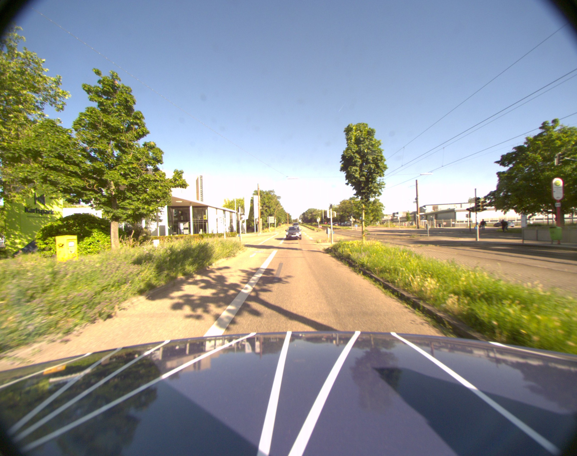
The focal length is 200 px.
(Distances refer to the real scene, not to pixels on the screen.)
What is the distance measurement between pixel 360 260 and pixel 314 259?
339 cm

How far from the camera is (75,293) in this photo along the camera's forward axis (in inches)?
155

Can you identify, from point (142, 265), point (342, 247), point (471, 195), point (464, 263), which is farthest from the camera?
point (471, 195)

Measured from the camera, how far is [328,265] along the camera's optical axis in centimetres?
882

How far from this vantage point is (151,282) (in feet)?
16.5

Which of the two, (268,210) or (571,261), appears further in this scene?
(268,210)

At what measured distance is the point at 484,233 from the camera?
2637 cm

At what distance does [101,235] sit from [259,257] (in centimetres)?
1188

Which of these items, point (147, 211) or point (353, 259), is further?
point (147, 211)

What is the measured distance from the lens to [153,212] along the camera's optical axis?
13.2m

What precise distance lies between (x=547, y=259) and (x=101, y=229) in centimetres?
2463

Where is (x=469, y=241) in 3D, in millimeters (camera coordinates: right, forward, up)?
(14183, 15993, -907)

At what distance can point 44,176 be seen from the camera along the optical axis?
29.9ft

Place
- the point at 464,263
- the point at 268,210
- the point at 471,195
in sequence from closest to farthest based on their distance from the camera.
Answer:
the point at 464,263 < the point at 471,195 < the point at 268,210

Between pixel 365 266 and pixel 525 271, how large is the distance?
15.4 feet

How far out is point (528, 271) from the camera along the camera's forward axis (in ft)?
21.2

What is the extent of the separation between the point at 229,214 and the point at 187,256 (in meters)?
62.4

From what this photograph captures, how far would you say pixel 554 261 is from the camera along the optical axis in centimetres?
761

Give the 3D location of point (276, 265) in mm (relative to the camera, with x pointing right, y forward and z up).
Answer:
(-599, 9023, -1549)

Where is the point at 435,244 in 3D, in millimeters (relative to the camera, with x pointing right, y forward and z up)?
(10530, 14603, -1038)

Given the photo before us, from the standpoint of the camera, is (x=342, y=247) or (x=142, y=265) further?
(x=342, y=247)

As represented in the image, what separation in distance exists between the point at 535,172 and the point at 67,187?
4298 cm

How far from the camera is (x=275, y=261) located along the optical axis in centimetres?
986
